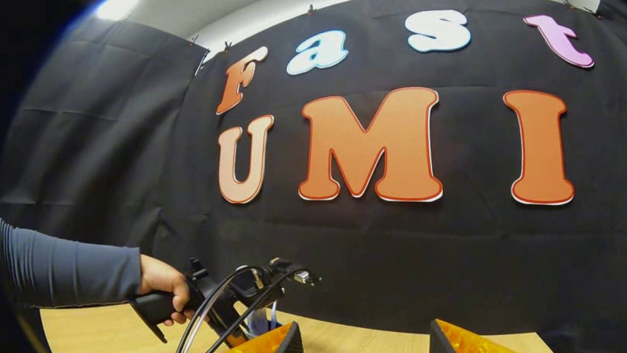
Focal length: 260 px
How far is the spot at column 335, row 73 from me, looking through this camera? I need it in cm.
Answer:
66.8 centimetres
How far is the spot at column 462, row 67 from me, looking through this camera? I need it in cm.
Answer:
47.3 centimetres
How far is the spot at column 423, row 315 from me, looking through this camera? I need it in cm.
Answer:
45.4 centimetres
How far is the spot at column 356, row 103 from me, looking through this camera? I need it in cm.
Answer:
60.4 centimetres
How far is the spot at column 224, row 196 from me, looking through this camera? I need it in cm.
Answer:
85.2 centimetres
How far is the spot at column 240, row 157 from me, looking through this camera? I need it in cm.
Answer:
82.7 centimetres
